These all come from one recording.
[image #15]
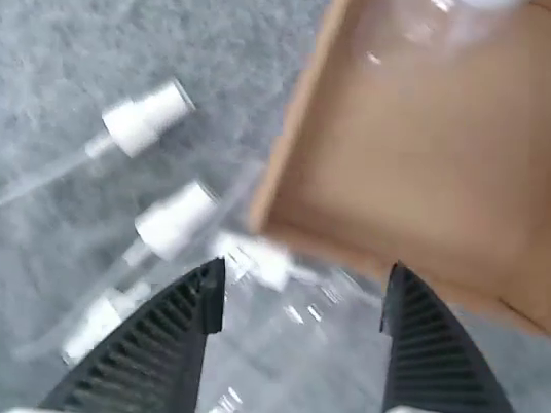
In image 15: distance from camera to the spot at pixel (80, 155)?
27.5 cm

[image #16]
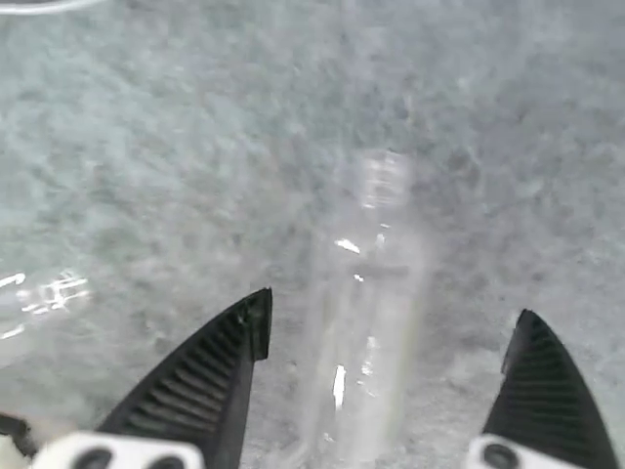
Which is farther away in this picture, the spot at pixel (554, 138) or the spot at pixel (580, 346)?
the spot at pixel (580, 346)

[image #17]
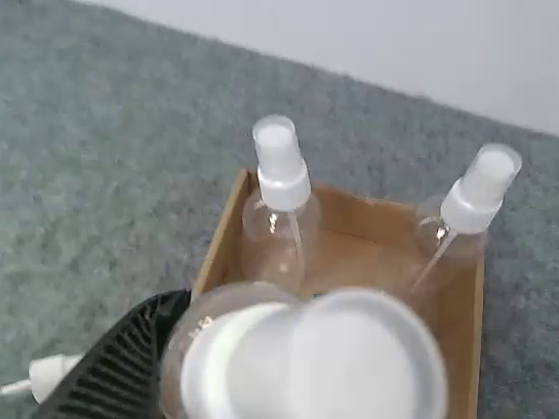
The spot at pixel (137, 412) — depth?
8.3 cm

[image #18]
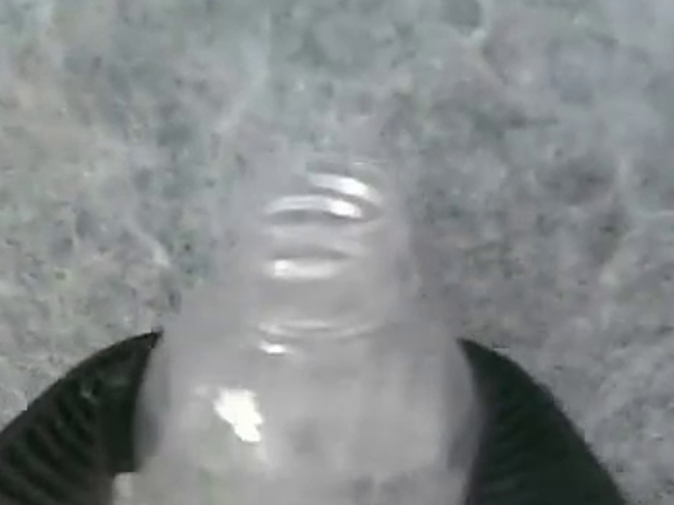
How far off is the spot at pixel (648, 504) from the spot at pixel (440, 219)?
5.8 cm

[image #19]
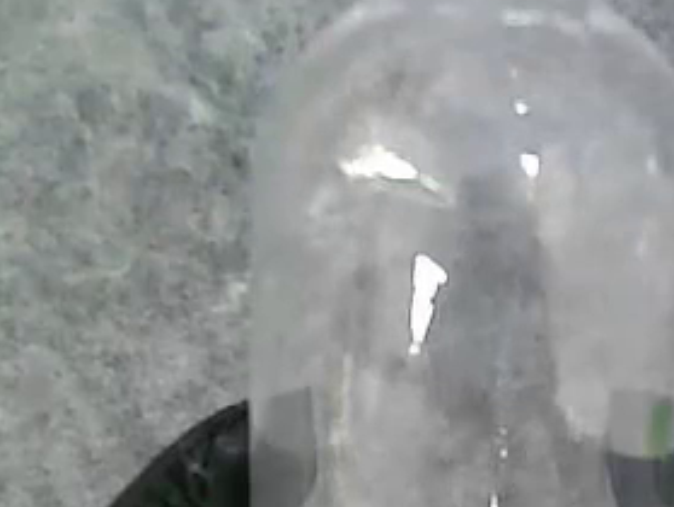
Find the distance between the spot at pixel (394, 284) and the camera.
12.3 cm

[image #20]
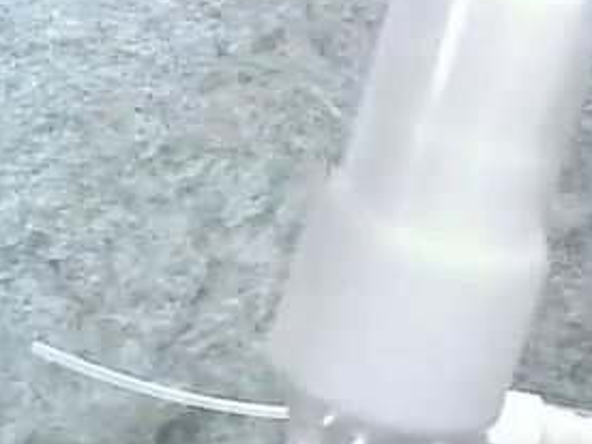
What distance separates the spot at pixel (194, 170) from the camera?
31.0 cm

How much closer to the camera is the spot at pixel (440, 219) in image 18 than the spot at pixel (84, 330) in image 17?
17.6 cm

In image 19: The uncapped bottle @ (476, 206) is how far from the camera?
12.0 cm

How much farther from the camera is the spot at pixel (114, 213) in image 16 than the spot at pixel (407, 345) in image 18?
5.4 cm

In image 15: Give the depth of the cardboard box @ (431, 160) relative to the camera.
29.0 cm

